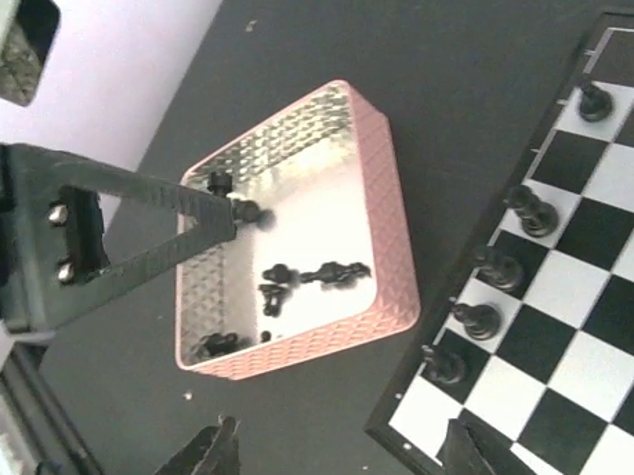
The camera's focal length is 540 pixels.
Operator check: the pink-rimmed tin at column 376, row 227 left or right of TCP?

right

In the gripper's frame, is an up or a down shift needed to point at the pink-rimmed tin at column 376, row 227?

down

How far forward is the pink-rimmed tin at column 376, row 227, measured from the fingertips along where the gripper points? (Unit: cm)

22.9 centimeters

